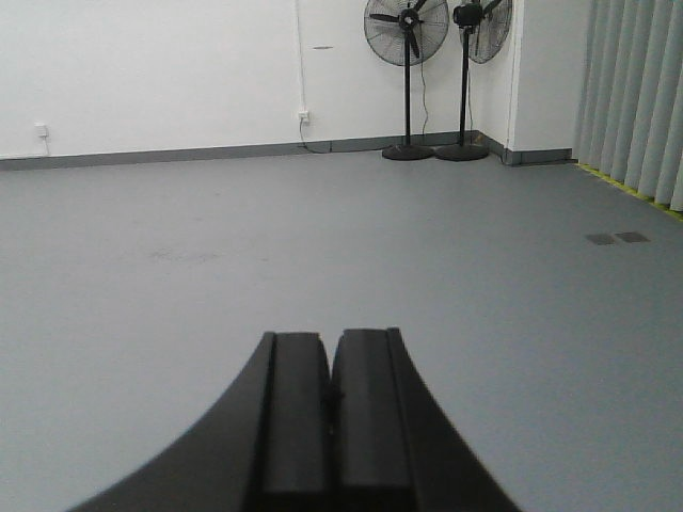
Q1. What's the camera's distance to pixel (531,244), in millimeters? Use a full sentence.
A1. The z-distance from the camera to pixel (531,244) is 2329 millimeters.

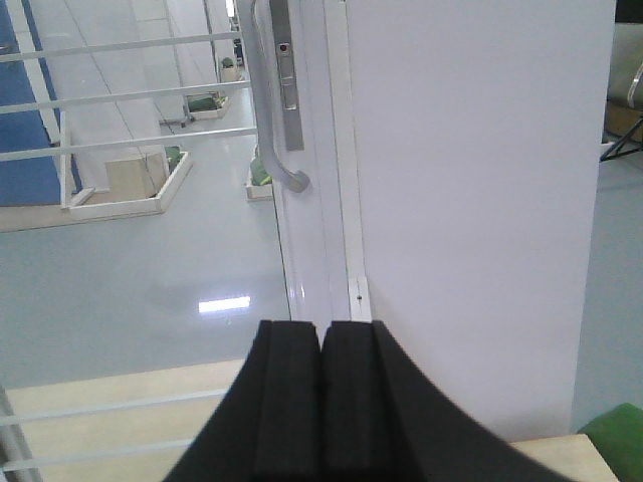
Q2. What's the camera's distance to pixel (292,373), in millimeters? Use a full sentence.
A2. The z-distance from the camera to pixel (292,373) is 90 millimeters.

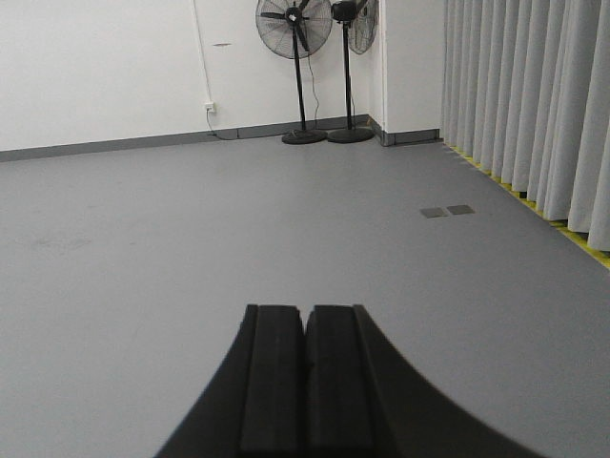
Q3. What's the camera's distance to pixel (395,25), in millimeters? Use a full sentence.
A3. The z-distance from the camera to pixel (395,25) is 3210 millimeters.

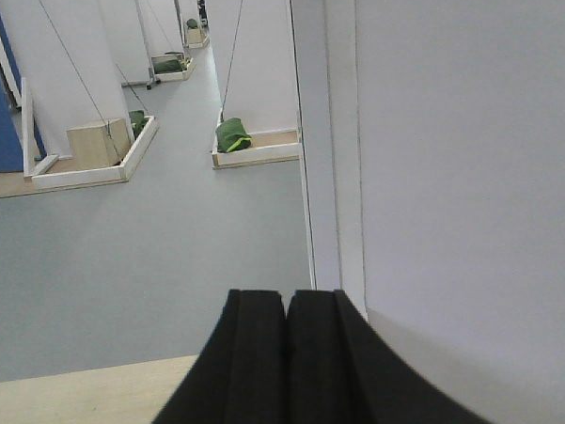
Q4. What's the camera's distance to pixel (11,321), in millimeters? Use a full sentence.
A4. The z-distance from the camera to pixel (11,321) is 1620 millimeters.

